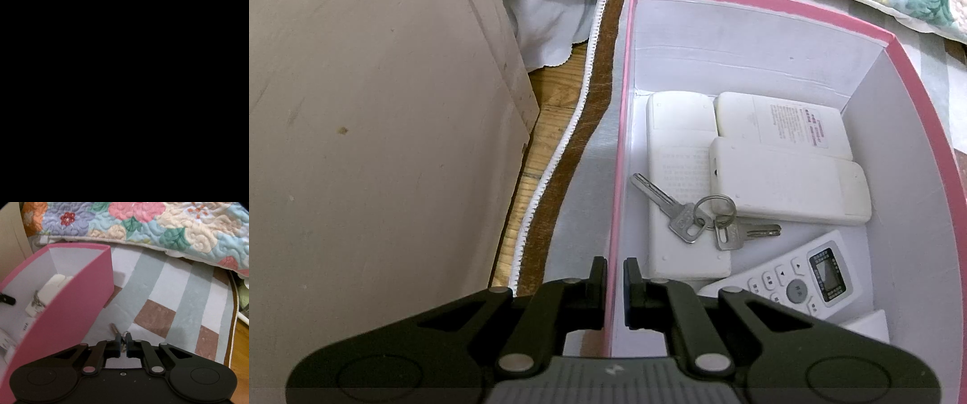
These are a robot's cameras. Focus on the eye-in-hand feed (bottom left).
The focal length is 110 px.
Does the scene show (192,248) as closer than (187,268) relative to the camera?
Yes

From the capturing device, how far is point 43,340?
0.331ft

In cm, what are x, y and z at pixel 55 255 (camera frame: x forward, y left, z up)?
(24.2, 17.9, 14.2)

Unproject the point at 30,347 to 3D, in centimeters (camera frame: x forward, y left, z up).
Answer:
(8.4, 9.3, -3.8)

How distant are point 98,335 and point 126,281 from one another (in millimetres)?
143

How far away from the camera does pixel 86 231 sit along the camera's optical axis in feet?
0.781

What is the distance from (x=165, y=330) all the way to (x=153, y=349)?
0.129 m

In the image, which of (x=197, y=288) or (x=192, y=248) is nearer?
(x=192, y=248)

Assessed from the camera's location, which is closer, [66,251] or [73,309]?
[73,309]

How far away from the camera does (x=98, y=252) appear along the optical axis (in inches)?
7.51

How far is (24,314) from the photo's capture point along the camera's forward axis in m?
0.216

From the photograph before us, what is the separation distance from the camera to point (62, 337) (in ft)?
0.437

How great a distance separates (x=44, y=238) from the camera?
24.5cm

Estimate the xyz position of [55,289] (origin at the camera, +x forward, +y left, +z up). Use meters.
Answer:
(0.244, 0.165, 0.050)

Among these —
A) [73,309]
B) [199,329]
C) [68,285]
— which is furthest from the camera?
[199,329]

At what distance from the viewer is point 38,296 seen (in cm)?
23.6

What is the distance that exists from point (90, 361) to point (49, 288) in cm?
26.6

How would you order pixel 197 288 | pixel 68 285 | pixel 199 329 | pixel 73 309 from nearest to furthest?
1. pixel 68 285
2. pixel 73 309
3. pixel 199 329
4. pixel 197 288

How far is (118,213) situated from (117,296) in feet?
0.662

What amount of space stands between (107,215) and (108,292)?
0.646 feet

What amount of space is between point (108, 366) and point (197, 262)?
30.7cm

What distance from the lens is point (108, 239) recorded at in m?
0.245

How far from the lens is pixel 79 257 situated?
220 millimetres
